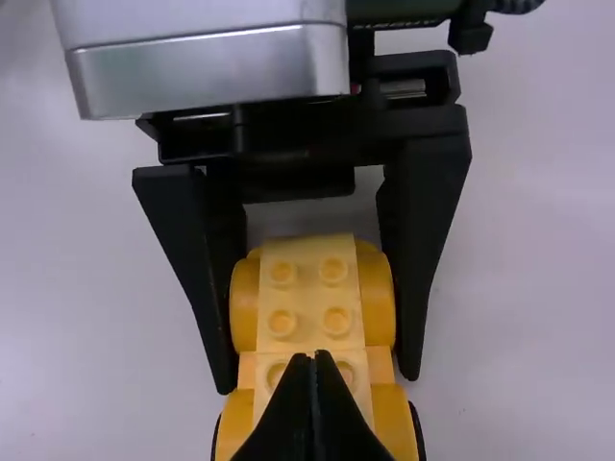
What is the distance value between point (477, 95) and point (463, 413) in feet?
0.545

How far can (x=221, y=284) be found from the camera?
4.74 inches

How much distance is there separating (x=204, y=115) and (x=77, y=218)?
120mm

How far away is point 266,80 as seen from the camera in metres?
0.070

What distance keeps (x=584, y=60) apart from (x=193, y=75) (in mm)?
244

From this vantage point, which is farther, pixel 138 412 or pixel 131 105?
pixel 138 412

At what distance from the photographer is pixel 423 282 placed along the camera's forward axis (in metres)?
0.115

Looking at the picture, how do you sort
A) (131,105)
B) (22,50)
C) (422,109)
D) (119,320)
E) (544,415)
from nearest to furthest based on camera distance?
(131,105)
(422,109)
(544,415)
(119,320)
(22,50)

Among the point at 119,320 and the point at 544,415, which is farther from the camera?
the point at 119,320

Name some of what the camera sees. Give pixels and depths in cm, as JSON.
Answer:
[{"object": "yellow taxi", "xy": [309, 299], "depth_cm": 11.3}]

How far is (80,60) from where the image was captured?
7.1 cm

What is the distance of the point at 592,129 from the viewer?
18.9 cm

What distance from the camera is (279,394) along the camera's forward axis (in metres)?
0.071

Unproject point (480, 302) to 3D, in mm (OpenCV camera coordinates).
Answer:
(68, 27, 148)

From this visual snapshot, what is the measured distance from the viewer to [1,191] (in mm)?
202

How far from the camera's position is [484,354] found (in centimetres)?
13.8

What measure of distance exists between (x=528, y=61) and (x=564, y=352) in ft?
0.564

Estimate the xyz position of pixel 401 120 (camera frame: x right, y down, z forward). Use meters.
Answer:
(0.025, -0.031, 0.103)
